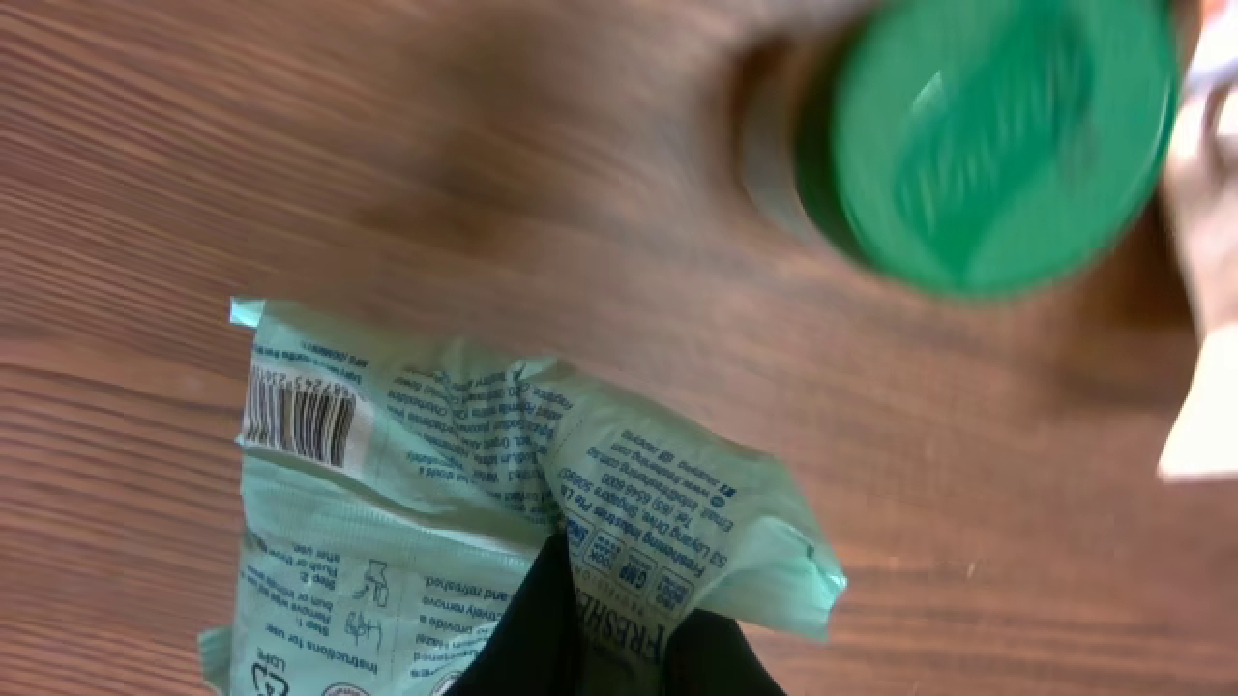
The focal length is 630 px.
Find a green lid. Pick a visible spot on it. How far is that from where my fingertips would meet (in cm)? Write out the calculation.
Where the fingertips would meet: at (615, 572), depth ~ 9.5 cm
Green lid: at (1002, 99), depth ~ 11.4 cm
Forward = object depth - fingertip depth = 11.4 - 9.5 = 1.9 cm
Right of the fingertips ~ 7.1 cm
Down from the fingertips ~ -7.9 cm
Distance = sqrt(forward**2 + right**2 + down**2) = sqrt(1.9**2 + 7.1**2 + (-7.9)**2) = 10.8 cm
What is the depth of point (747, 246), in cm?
20.4
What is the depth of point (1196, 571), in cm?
25.1
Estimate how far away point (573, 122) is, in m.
0.191
